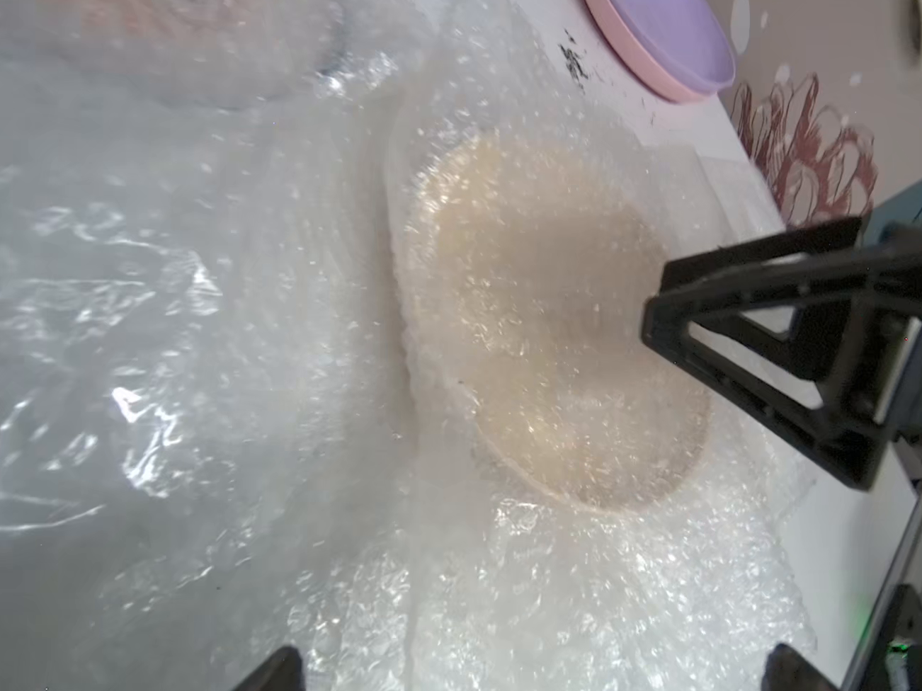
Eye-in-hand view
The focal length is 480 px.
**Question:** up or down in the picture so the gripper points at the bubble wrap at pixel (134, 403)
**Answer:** up

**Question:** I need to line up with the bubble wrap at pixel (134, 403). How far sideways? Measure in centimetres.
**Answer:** 12.6 left

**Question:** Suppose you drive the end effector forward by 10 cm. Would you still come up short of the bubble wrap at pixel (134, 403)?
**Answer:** Nope

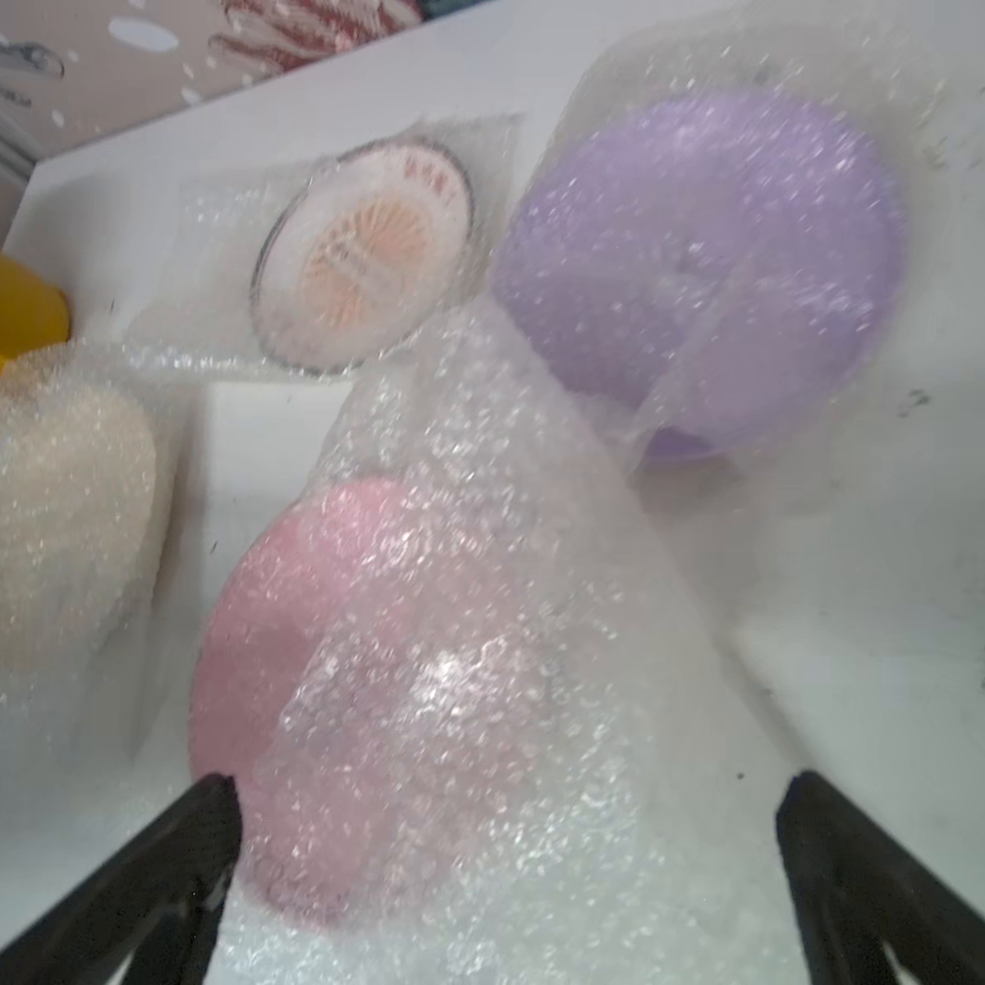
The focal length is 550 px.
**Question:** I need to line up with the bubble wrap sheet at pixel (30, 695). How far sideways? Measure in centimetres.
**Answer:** 29.8 left

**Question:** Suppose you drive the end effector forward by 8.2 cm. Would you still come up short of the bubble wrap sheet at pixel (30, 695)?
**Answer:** Yep

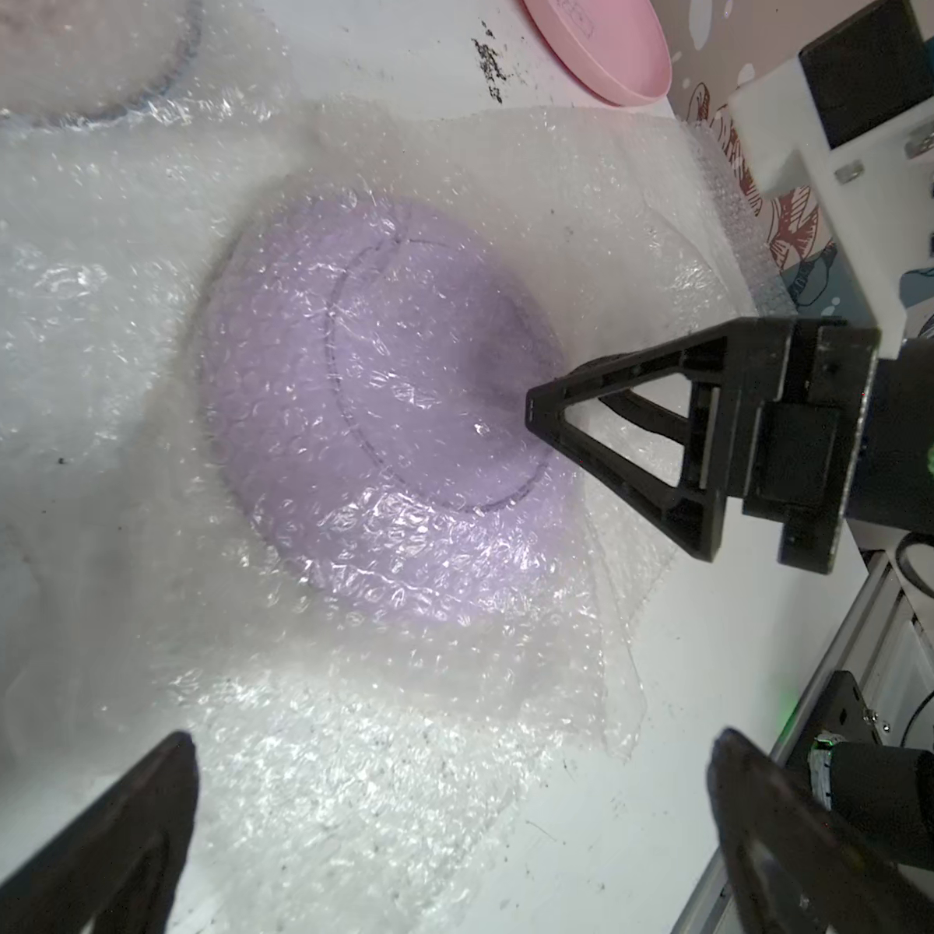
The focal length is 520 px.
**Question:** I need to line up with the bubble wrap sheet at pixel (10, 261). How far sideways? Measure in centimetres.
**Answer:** 14.7 left

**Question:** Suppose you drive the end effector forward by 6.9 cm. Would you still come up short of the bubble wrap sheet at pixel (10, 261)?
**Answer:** Yep

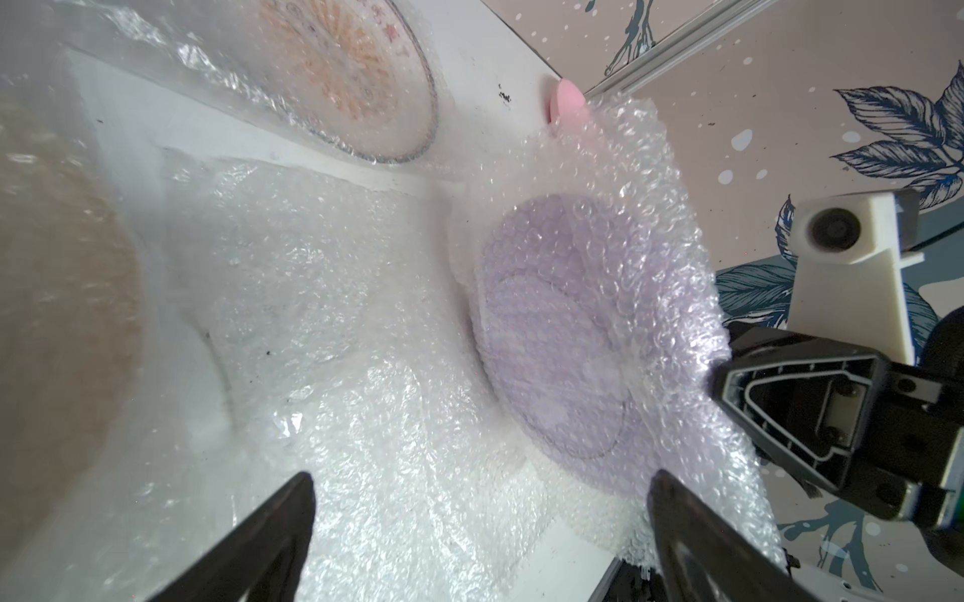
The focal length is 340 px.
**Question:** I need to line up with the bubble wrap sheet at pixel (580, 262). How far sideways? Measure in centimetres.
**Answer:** 5.4 right

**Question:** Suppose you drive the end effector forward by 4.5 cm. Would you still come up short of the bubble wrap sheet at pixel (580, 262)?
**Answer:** Yep

